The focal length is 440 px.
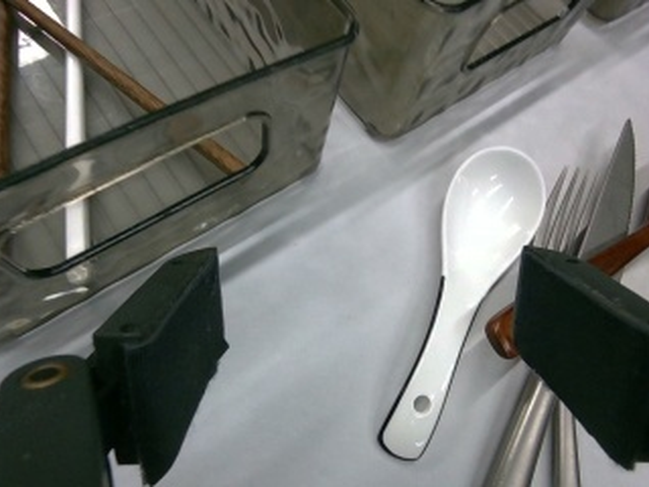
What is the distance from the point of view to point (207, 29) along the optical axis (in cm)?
22.3

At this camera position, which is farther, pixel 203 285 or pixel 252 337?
pixel 252 337

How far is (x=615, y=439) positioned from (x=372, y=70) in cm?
15.7

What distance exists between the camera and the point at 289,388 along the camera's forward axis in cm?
16.2

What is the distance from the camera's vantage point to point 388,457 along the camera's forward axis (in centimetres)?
15.8

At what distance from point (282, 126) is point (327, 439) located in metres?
0.111

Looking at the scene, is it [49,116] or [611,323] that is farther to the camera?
[49,116]

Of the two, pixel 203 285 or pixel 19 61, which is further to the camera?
pixel 19 61

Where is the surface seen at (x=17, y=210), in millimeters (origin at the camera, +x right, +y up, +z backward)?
(-73, 8, -106)

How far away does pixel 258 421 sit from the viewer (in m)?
0.157

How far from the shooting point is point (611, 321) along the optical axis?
7.1 cm

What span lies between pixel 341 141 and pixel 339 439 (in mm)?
130

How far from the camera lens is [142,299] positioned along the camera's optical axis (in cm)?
7.7

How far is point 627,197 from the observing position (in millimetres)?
202

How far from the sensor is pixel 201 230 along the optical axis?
0.175 meters

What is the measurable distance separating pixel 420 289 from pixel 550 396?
0.211 feet

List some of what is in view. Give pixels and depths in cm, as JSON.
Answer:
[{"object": "white spoon", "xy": [457, 295], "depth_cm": 17.3}]

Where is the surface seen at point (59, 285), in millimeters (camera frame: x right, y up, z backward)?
(-86, -13, -144)
